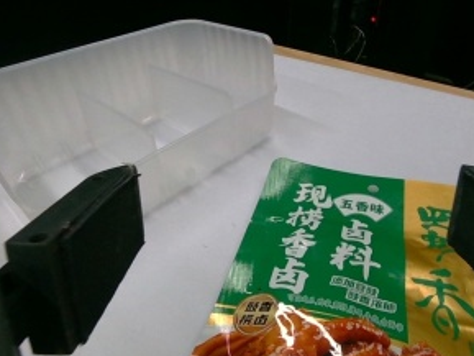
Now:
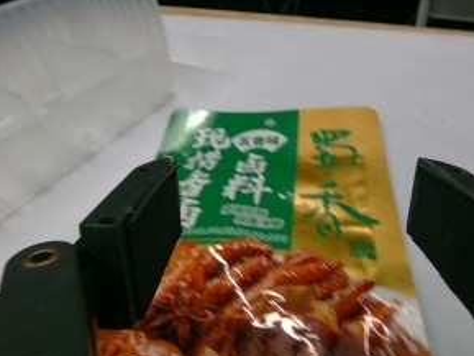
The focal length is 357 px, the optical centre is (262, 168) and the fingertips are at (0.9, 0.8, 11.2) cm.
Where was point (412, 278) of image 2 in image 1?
out of view
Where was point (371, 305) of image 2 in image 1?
out of view
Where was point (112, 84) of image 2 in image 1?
[222, 124]
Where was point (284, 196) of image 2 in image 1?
[394, 275]
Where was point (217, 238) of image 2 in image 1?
[328, 313]
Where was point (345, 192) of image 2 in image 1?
[459, 284]
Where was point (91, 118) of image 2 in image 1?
[197, 154]
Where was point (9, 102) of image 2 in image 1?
[115, 121]
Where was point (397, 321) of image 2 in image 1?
out of view
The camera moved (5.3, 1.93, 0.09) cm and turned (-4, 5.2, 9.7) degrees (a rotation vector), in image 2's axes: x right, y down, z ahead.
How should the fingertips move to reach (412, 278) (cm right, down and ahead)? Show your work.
Match in image 1: out of view, so can't triangulate
Depth ≈ 18.2 cm
Right of the camera = (x − centre x) × depth / focal length = (412 − 262) × 18.2 / 357 = 7.6 cm
Down from the camera = (y − centre y) × depth / focal length = (278 − 168) × 18.2 / 357 = 5.6 cm
From the fingertips = (right, down, depth) − fingertips = (7.6, 5.6, 18.2) − (0.9, 0.8, 11.2) = (6.7, 4.8, 7.0) cm
Would closing now pinch that exact spot? no
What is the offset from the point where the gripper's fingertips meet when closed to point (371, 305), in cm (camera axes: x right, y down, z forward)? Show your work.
Match in image 1: out of view, so can't triangulate
Depth ≈ 16.1 cm
Right of the camera = (x − centre x) × depth / focal length = (371 − 262) × 16.1 / 357 = 4.9 cm
Down from the camera = (y − centre y) × depth / focal length = (305 − 168) × 16.1 / 357 = 6.2 cm
From the fingertips = (right, down, depth) − fingertips = (4.9, 6.2, 16.1) − (0.9, 0.8, 11.2) = (4.0, 5.4, 4.9) cm
Would closing now pinch that exact spot? no
